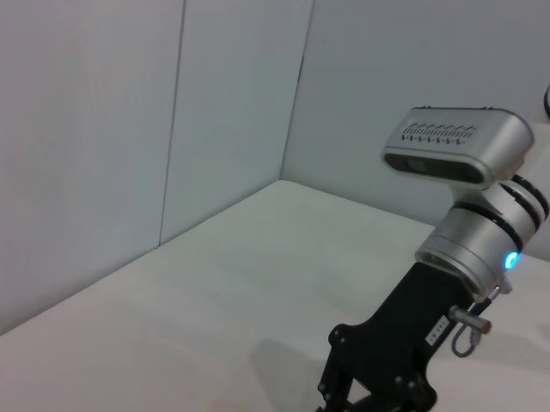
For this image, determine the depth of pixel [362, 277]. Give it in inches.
Approximately 27.0 in.
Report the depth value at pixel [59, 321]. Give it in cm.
Approximately 50.1 cm.
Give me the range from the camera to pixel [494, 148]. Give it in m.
Approximately 0.337 m.
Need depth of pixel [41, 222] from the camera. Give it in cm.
Approximately 47.7 cm.
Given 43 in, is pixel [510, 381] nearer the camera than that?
Yes.
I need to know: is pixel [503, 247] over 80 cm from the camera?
No.
